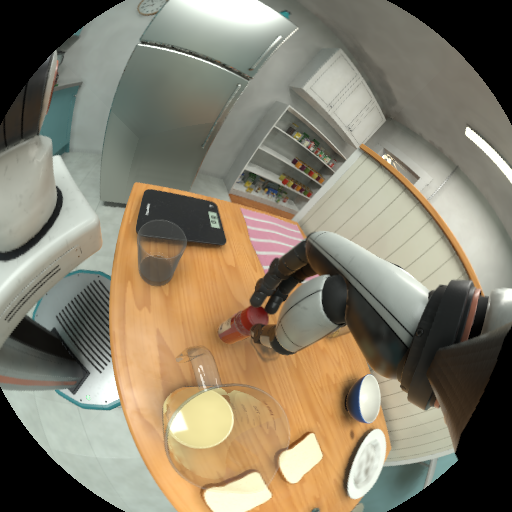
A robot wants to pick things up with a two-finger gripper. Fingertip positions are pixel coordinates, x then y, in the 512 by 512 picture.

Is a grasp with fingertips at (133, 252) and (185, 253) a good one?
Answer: Yes

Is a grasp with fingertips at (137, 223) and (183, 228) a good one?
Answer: No

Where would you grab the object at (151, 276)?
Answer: [[134, 243], [185, 255]]

